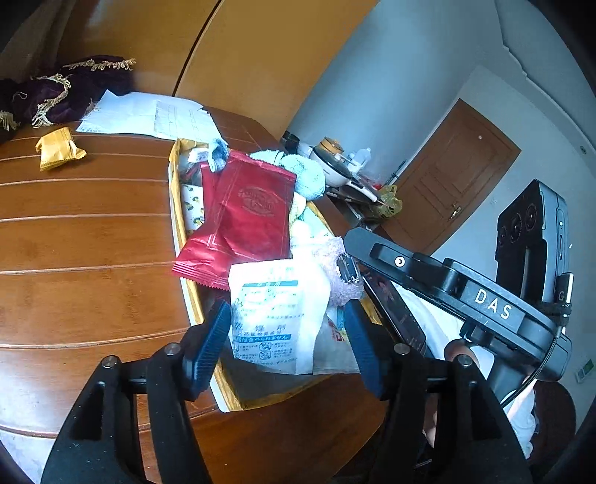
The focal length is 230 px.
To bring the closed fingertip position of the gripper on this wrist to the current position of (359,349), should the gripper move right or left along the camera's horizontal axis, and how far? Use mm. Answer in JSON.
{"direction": "right", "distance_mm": 31}

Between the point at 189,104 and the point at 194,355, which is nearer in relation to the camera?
the point at 194,355

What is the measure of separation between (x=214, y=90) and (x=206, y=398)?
695 millimetres

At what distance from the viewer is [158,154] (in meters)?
0.284

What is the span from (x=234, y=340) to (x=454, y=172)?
286.8 centimetres

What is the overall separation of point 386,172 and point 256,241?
2.555m

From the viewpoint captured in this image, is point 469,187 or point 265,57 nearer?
point 265,57

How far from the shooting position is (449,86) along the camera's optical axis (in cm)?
161.8

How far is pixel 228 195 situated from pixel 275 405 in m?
0.177

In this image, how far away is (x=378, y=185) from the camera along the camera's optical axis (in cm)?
223.1

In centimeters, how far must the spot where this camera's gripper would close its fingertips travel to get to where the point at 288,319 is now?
1.1

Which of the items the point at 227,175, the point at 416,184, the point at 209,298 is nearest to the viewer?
the point at 209,298

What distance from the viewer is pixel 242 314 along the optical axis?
11.9 cm

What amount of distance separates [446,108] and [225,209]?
306.0 centimetres

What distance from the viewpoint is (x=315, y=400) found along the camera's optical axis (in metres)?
0.166

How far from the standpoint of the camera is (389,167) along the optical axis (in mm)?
2277

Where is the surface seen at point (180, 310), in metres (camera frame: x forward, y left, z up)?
(0.164, 0.085, -0.053)

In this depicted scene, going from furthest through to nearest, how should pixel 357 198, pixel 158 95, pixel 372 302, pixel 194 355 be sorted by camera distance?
pixel 357 198 > pixel 158 95 > pixel 372 302 > pixel 194 355

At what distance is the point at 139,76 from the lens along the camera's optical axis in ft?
1.254

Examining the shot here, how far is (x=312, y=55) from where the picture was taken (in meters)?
0.553

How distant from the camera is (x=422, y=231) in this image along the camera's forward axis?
236.3 centimetres

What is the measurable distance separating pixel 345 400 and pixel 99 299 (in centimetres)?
23.2

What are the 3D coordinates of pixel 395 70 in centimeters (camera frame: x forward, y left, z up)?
(128.3, -85.9, 138.2)

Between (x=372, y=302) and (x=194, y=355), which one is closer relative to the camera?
(x=194, y=355)

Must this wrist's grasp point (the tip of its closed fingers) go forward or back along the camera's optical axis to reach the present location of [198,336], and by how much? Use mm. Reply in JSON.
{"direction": "back", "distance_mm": 48}

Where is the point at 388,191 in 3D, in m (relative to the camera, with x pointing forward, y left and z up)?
(1.764, -0.847, 0.444)

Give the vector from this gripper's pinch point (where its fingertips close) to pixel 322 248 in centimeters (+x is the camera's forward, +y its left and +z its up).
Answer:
(5.0, -2.8, 3.2)
